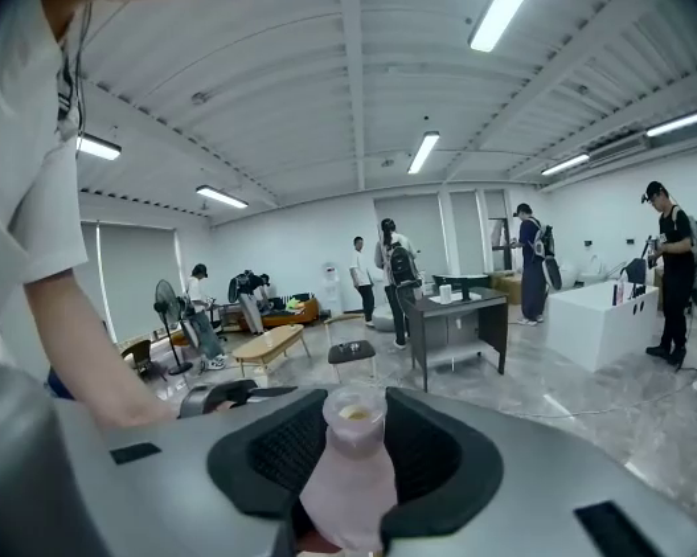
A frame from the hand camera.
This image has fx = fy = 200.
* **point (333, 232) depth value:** 4.50 metres
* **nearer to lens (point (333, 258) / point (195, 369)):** point (195, 369)
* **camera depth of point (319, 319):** 4.46 metres
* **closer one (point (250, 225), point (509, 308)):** point (509, 308)
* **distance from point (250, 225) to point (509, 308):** 5.95 metres
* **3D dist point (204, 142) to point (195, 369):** 3.16 metres
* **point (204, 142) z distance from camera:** 1.89 metres
